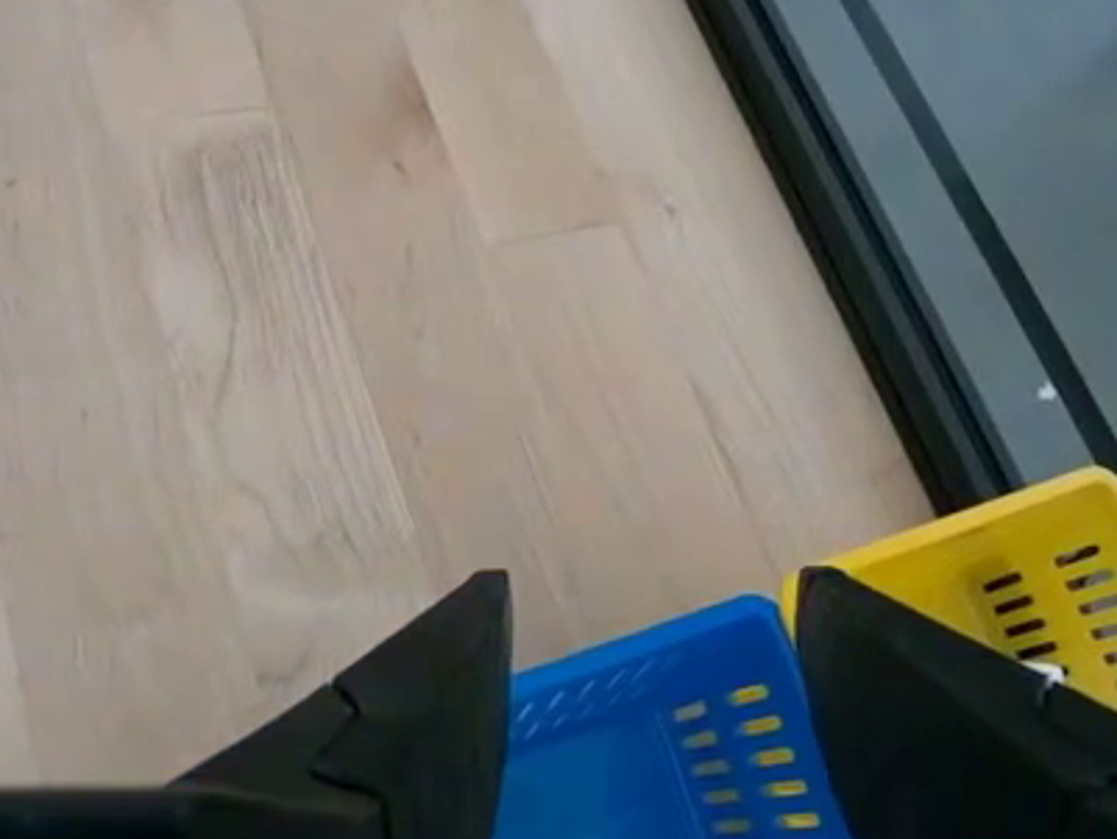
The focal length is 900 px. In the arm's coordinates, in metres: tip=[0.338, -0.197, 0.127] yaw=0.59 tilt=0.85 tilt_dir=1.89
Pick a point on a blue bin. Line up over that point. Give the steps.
Blue bin: at (672, 784)
Spot straight below the gripper: (460, 745)
Gap right in the picture ~ 0.054 m
Gap up in the picture ~ -0.008 m
Picture right, in the arm's axes = (cos(yaw), sin(yaw)) = (cos(0.59), sin(0.59)) = (0.831, 0.556)
Picture up, in the arm's axes = (-sin(yaw), cos(yaw)) = (-0.556, 0.831)
Move = gap right * picture right + gap up * picture up = 0.054 * (0.831, 0.556) + (-0.008) * (-0.556, 0.831) = (0.049, 0.023) m
New position = tip + move = (0.338, -0.197) + (0.049, 0.023) = (0.387, -0.174) m
Length of the move = sqrt(0.049**2 + 0.023**2) = 0.054 m
Lined up before the move (within 0.02 m)? 0.054 >= 0.02, so no
